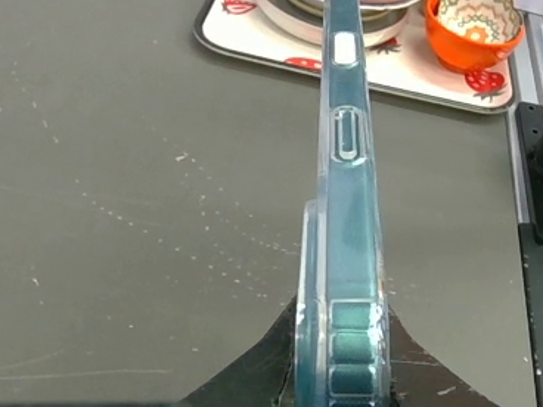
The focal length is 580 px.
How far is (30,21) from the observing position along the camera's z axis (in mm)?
626

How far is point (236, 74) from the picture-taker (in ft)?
1.992

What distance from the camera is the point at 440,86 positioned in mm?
626

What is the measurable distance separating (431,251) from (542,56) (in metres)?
0.378

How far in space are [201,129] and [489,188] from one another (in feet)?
0.913

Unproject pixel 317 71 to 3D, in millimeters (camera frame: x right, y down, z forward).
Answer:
(50, -138, 611)

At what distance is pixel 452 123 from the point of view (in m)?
0.594

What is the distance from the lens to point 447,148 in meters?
0.569

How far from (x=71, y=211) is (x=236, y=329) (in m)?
0.165

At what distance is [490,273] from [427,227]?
0.067 metres

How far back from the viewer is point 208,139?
0.540 m

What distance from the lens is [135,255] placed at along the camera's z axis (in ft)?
1.473

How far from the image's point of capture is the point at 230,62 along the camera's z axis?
24.36 inches

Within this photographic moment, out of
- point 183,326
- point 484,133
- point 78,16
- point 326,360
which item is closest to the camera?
point 326,360

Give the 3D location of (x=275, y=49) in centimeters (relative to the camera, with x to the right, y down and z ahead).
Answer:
(0.5, -16.5, 63.0)

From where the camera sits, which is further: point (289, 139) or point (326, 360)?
point (289, 139)

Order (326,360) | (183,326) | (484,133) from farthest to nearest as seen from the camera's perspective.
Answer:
(484,133), (183,326), (326,360)

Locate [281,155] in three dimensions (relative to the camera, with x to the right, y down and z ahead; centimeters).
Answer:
(1.0, -4.4, 53.6)

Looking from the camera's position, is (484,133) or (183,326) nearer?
(183,326)

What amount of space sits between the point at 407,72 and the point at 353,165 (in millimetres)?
568

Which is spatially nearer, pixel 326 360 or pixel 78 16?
pixel 326 360

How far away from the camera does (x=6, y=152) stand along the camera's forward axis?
0.504m

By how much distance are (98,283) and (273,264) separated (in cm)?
13.0
